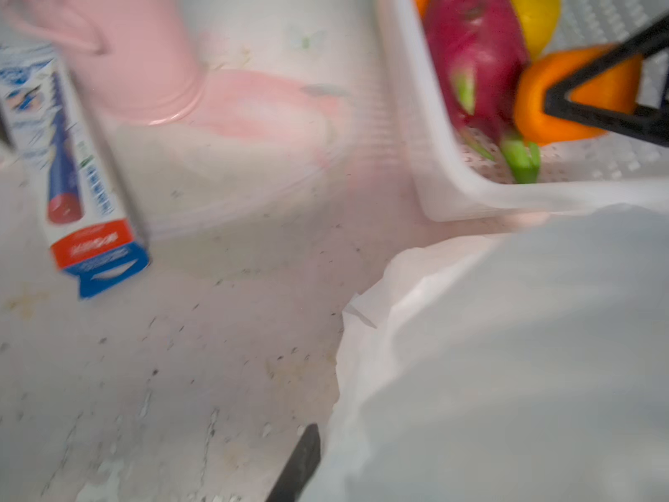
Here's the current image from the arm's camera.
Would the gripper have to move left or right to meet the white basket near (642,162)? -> right
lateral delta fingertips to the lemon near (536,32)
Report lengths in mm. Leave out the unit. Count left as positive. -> -174
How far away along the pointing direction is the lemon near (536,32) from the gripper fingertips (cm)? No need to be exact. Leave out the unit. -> 28
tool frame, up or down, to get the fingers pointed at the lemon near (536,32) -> up
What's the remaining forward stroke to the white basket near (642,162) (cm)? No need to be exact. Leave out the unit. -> 21
